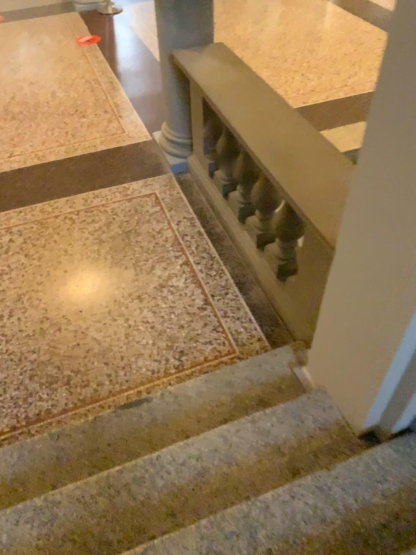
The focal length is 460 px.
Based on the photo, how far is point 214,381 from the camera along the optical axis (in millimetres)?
2174

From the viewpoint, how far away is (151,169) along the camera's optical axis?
12.0 feet

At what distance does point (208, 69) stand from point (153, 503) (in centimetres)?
239

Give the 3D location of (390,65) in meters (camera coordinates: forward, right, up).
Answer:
(1.09, 0.43, 0.49)

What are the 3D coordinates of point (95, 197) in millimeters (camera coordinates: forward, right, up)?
(3451, -833, 554)

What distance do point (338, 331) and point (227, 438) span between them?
0.59m

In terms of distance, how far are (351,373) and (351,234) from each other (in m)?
0.55

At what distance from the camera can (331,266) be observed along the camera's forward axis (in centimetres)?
157

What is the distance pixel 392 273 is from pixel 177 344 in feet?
4.75

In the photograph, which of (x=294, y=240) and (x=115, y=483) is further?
(x=294, y=240)

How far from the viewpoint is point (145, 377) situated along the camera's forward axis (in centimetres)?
237

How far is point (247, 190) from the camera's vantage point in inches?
113

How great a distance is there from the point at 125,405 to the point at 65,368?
46 centimetres

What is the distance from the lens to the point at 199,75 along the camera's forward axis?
108 inches

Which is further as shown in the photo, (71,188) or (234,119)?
(71,188)

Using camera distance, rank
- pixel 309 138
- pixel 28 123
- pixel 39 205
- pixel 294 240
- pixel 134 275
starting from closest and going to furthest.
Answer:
pixel 309 138 < pixel 294 240 < pixel 134 275 < pixel 39 205 < pixel 28 123

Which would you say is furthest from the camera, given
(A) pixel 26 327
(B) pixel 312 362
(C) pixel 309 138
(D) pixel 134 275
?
(D) pixel 134 275

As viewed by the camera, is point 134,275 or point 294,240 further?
point 134,275

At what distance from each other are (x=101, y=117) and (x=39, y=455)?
330 centimetres

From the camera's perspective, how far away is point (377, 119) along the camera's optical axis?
116 centimetres

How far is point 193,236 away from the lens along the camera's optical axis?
122 inches

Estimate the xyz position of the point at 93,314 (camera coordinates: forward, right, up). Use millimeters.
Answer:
(2672, -657, -246)

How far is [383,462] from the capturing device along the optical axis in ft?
5.24
